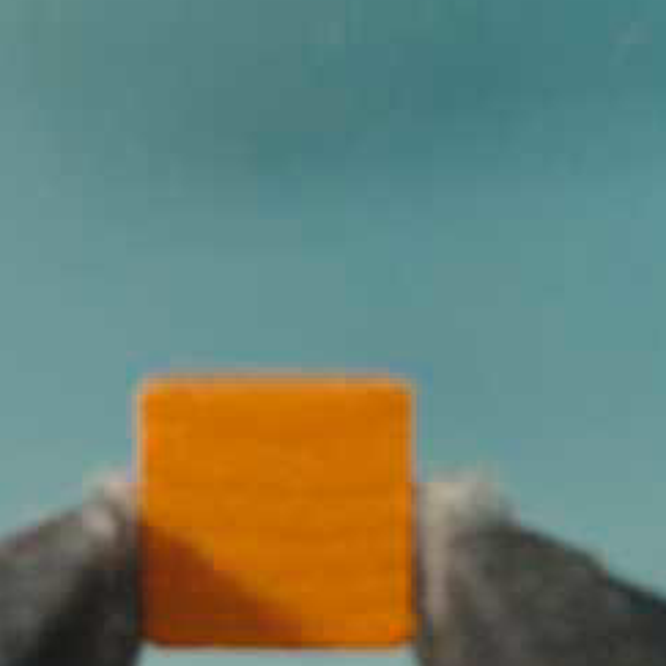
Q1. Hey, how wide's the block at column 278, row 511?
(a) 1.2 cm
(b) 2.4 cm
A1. b

